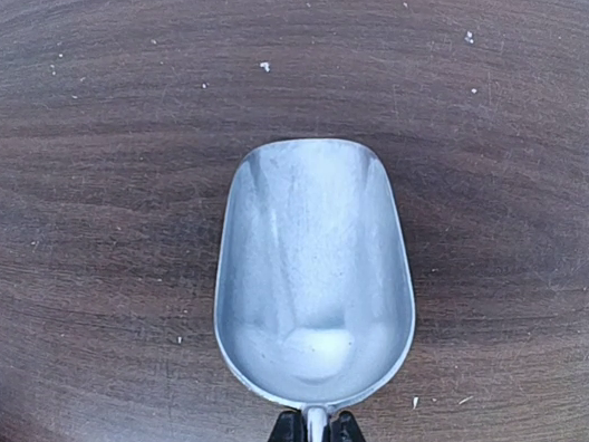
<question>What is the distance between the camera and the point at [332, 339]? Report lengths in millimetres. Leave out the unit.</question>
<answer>117</answer>
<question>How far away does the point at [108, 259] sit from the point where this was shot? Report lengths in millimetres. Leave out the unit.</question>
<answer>166</answer>
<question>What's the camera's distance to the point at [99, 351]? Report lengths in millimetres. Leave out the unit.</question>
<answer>158</answer>
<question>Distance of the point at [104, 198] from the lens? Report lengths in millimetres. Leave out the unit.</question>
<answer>172</answer>
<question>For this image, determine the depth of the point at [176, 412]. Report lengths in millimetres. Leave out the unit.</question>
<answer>151</answer>
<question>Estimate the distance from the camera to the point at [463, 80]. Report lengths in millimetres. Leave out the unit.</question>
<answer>171</answer>
